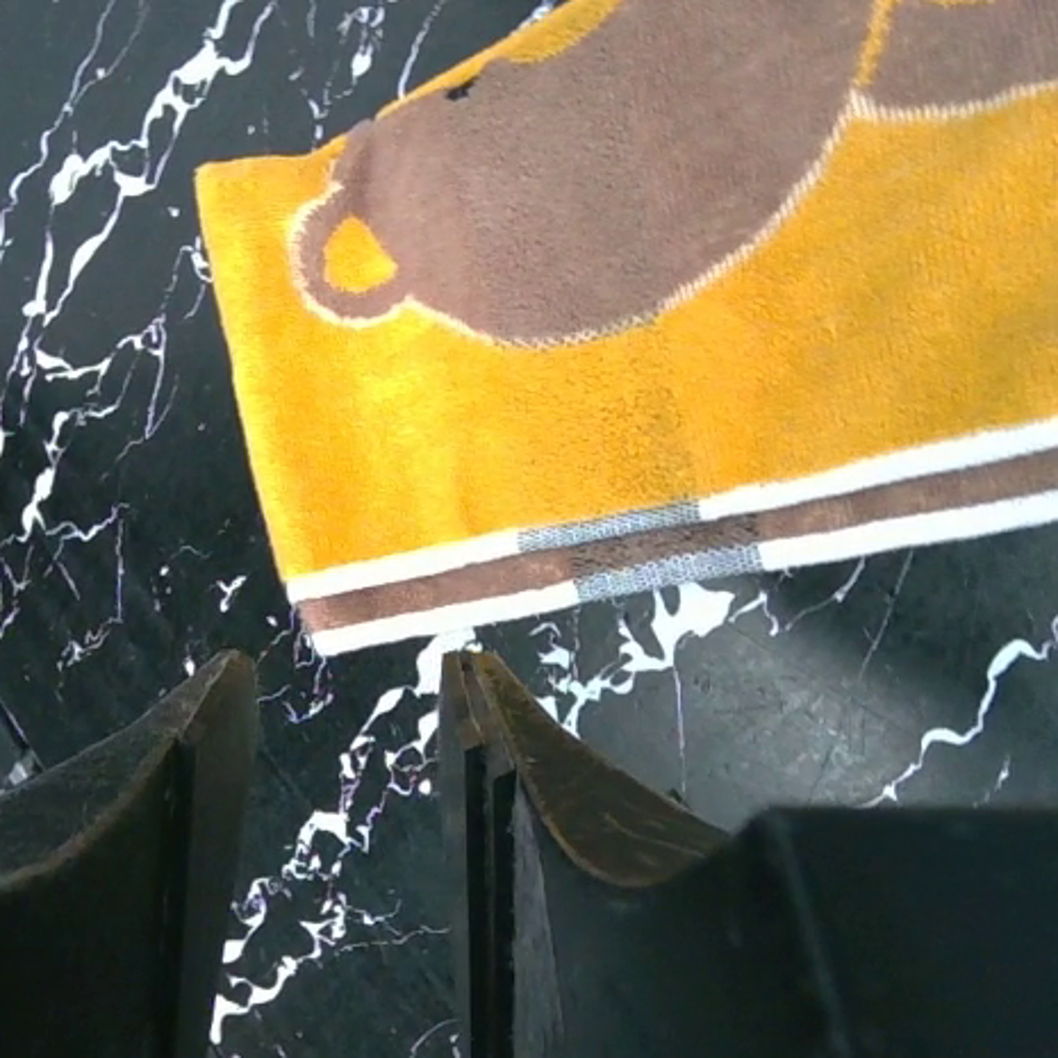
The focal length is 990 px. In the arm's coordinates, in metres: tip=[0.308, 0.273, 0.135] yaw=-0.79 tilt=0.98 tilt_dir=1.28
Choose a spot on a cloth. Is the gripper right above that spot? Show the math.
Cloth: pixel (777, 283)
Where the gripper would land: (632, 600)
Gap right in the image ≈ 0.038 m
Gap up in the image ≈ 0.071 m
Image right, in the arm's axes = (cos(yaw), sin(yaw)) = (cos(-0.79), sin(-0.79)) = (0.704, -0.710)
Image up, in the arm's axes = (-sin(yaw), cos(yaw)) = (0.710, 0.704)
Move = gap right × image right + gap up × image up = 0.038 × (0.704, -0.710) + 0.071 × (0.710, 0.704) = (0.077, 0.023) m
New position = tip + move = (0.308, 0.273) + (0.077, 0.023) = (0.385, 0.296) m
Length of the move = √(0.077² + 0.023²) = 0.080 m
Lined up (within 0.02 m)? 0.080 ≥ 0.02, so no
